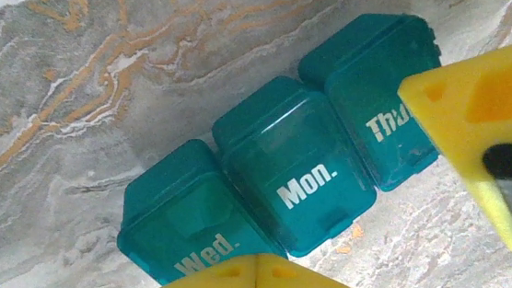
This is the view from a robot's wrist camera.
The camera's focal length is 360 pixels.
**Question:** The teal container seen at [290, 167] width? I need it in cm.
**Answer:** 3cm

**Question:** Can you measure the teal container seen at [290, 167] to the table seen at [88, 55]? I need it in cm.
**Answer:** 6cm

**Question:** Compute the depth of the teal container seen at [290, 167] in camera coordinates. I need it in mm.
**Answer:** 87mm

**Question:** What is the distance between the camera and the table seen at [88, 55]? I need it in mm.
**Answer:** 95mm

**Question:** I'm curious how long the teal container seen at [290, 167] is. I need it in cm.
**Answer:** 4cm

